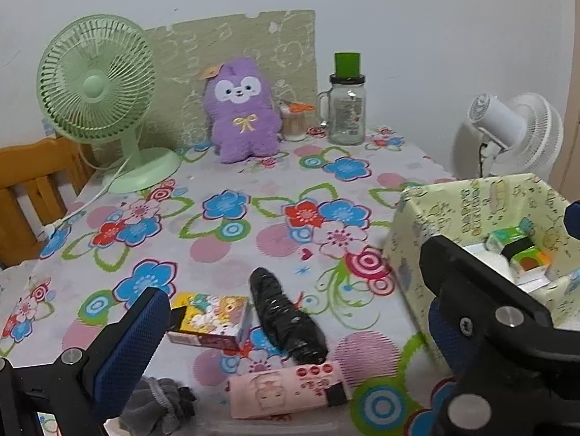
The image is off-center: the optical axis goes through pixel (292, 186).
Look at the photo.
**Question:** In the camera's frame, with x right, y down, z forward, what is the (x, y, z) position of the purple plush toy in cm?
**Answer:** -10.0, -15.3, 57.2

